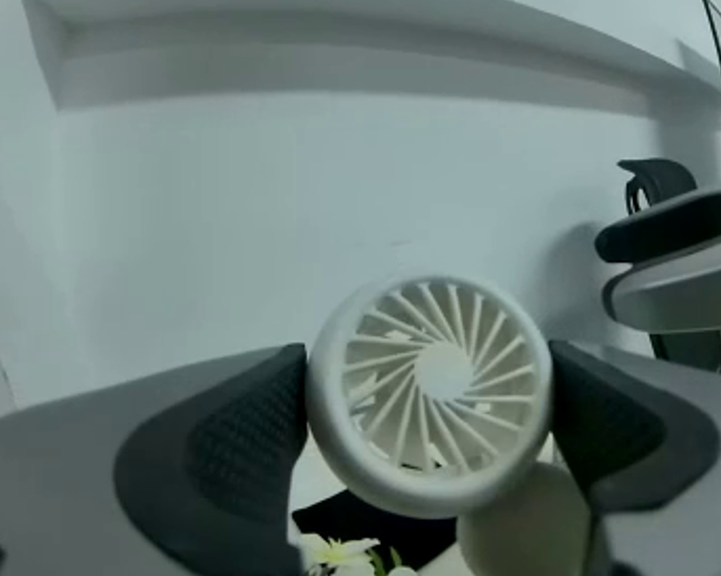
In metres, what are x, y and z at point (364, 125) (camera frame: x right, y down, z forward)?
(-0.001, -0.286, 0.515)

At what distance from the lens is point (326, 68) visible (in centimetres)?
47.1

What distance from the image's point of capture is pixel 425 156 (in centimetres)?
55.7

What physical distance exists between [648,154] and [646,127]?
103 millimetres

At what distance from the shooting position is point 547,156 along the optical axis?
631 mm

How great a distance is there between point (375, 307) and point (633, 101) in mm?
1227

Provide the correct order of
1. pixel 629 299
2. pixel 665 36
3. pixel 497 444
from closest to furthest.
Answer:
pixel 497 444 → pixel 629 299 → pixel 665 36

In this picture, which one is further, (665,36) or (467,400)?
(665,36)

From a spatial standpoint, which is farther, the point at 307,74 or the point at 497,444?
the point at 307,74

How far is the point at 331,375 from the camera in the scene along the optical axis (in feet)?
0.254

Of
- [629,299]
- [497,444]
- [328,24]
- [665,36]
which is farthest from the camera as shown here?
[665,36]

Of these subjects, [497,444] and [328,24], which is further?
[328,24]

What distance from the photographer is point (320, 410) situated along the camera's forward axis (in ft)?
0.251

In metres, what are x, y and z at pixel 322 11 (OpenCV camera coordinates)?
(-0.092, -0.473, 0.426)

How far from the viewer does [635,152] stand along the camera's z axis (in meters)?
0.724

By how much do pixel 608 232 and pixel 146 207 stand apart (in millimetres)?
595

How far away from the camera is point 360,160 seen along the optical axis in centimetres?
53.1

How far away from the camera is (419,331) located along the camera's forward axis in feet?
0.269

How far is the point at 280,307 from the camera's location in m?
0.563

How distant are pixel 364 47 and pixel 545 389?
2.010 feet

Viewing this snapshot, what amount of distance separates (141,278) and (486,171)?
67.2 cm

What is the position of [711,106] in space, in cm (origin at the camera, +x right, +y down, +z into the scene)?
(189.5, -85.0, 86.7)

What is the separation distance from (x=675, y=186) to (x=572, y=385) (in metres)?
0.804
